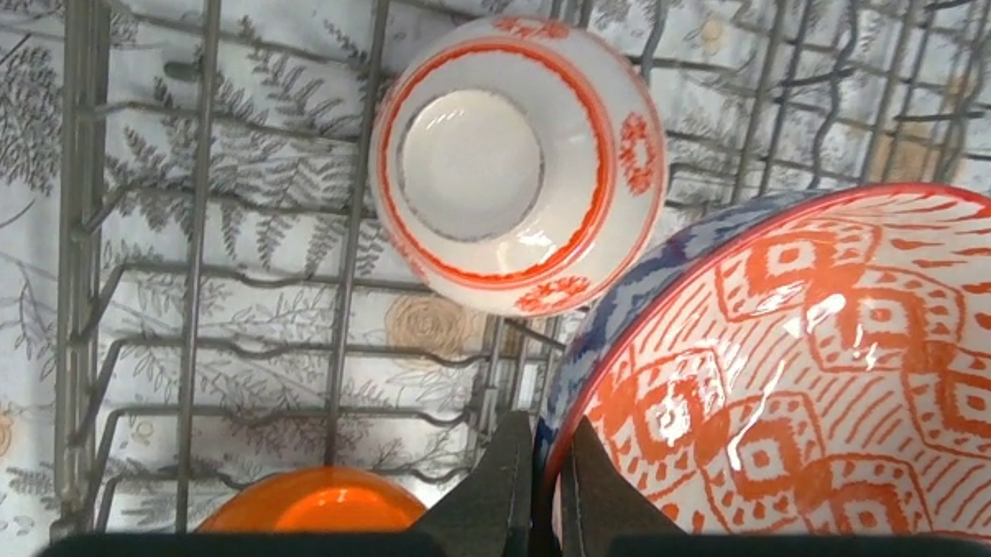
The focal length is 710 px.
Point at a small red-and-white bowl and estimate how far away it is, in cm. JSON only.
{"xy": [518, 148], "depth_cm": 21.3}
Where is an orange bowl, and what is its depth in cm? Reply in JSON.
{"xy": [321, 498], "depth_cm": 24.7}
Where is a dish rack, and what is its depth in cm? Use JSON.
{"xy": [863, 101], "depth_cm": 38.6}
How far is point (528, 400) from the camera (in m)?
0.352
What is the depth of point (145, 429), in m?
0.281
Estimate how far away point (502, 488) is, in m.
0.098
